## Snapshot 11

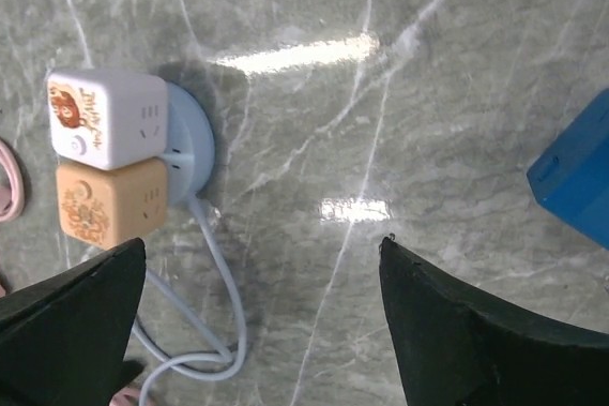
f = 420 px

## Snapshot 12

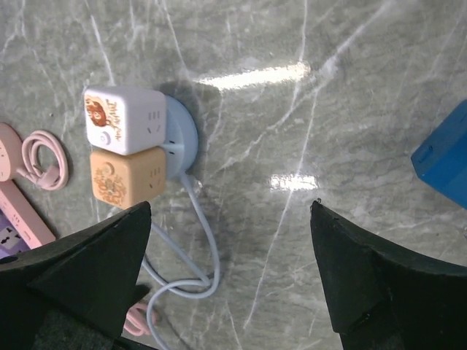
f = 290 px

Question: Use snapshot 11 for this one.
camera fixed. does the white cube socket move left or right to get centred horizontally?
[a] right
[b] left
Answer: [a] right

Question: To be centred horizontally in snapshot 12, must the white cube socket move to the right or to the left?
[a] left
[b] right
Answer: [b] right

